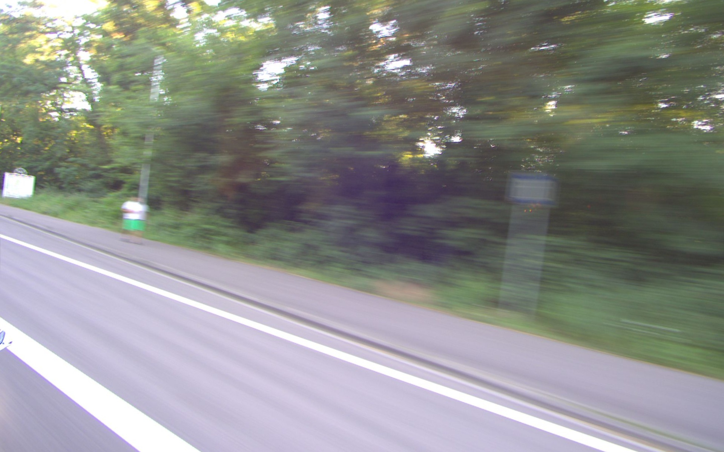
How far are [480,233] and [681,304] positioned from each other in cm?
402

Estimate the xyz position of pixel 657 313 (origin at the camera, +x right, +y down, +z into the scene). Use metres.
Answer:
(5.33, 1.36, 6.74)

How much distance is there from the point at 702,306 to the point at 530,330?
9.26ft

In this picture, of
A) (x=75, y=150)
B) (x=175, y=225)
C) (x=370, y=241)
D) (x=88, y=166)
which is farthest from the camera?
(x=75, y=150)

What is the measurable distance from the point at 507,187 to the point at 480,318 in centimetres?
299

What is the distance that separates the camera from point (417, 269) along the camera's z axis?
10138 millimetres

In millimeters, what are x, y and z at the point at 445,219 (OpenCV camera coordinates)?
(2123, -430, 9616)

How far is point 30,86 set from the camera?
1105 inches

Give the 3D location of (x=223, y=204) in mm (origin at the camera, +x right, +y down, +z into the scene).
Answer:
(-5701, -1240, 15100)

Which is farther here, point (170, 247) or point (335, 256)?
point (170, 247)

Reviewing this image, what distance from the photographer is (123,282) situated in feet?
24.6

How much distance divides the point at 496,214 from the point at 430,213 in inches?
66.3

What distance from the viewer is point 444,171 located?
31.6ft

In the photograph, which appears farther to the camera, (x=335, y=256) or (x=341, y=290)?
(x=335, y=256)

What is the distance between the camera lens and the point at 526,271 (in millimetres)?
8682

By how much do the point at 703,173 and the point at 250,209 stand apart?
551 inches

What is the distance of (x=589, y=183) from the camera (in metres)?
7.71

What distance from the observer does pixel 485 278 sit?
9.41m

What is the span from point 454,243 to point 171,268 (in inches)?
284

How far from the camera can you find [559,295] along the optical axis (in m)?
8.89

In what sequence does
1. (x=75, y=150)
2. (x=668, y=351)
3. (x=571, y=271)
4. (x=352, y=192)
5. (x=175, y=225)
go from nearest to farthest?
(x=668, y=351) < (x=571, y=271) < (x=352, y=192) < (x=175, y=225) < (x=75, y=150)

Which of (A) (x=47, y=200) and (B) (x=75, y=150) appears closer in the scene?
(A) (x=47, y=200)

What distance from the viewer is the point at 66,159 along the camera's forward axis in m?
37.0
